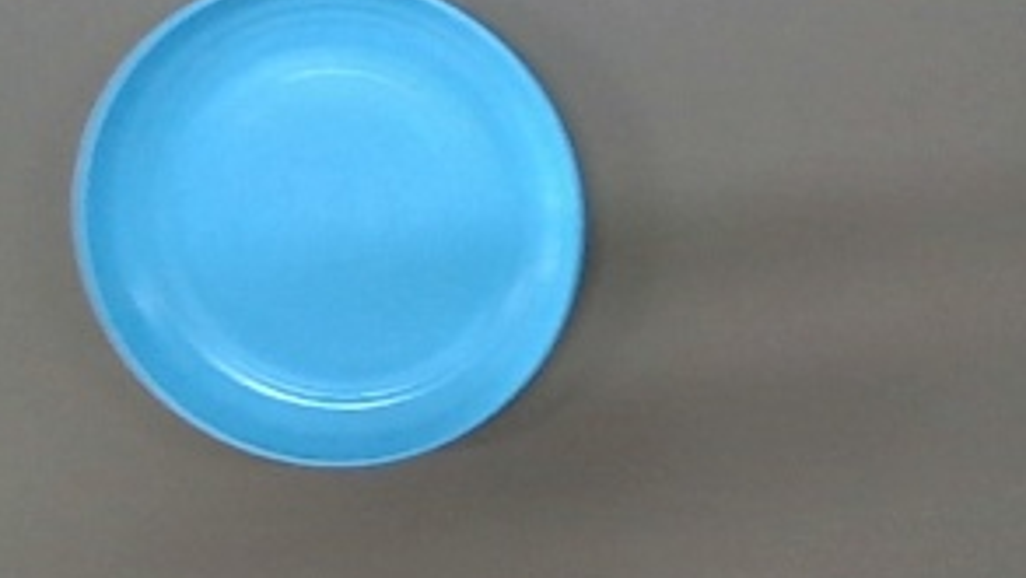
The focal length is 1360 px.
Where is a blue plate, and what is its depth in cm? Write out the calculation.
Location: (330, 190)
Endpoints: (75, 218), (583, 218)
Apparent size = 583 − 75 = 508 px
Real size ≈ 19.8 cm
Depth = focal length × real size ÷ apparent size = 1360 × 19.8 ÷ 508 = 53.0 cm
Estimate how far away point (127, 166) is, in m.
0.54
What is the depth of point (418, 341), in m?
0.55
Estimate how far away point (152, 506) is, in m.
0.58
